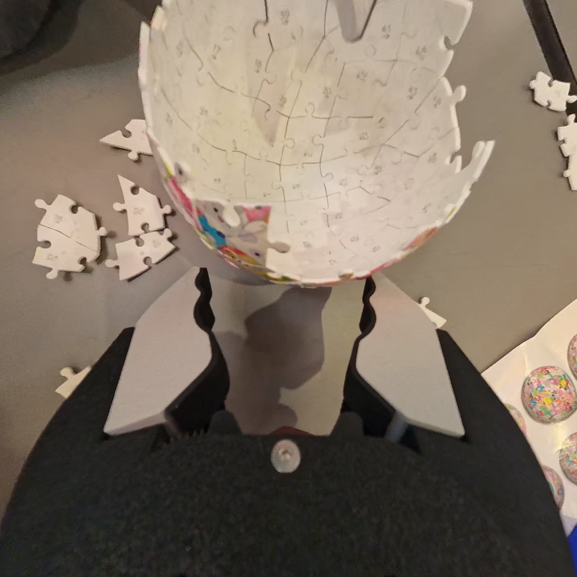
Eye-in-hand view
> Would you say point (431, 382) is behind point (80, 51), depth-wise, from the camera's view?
nope
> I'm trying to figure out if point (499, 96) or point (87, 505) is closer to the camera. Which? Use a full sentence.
The nearer to the camera, of point (499, 96) and point (87, 505), is point (87, 505).
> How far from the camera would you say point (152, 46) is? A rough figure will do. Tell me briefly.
The range from the camera to point (152, 46) is 3 in.
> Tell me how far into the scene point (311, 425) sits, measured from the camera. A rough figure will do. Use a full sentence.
The distance from the camera to point (311, 425) comes out to 7 in.
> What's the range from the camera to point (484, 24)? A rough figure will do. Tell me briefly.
Looking through the camera, point (484, 24) is about 8 in away.
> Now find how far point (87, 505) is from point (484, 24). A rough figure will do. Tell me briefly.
The 3D distance between point (484, 24) and point (87, 505) comes to 14 in.
